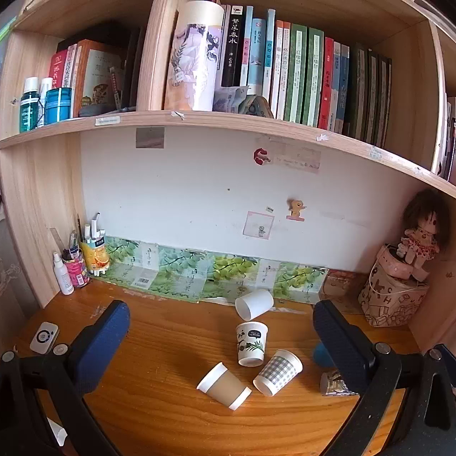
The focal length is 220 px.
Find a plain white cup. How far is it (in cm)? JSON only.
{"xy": [254, 304], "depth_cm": 53.2}
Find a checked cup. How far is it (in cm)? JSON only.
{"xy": [277, 372], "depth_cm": 35.0}
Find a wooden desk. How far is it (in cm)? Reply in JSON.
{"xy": [161, 411], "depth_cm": 30.6}
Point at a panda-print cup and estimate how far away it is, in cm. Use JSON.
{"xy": [251, 344], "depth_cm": 41.4}
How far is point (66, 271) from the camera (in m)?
0.509
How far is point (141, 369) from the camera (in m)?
0.382
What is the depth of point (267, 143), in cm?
48.3
